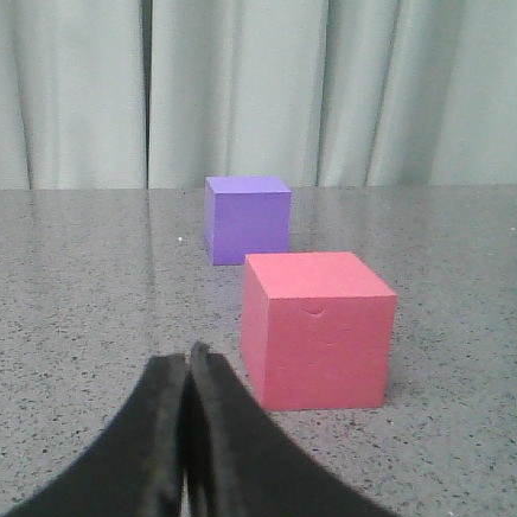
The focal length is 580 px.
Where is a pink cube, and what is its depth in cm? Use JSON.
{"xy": [318, 308], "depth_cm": 26.5}
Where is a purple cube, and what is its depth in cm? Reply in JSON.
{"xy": [247, 206], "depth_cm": 45.2}
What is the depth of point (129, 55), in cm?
67.1
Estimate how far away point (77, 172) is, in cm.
71.8
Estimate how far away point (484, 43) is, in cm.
69.7
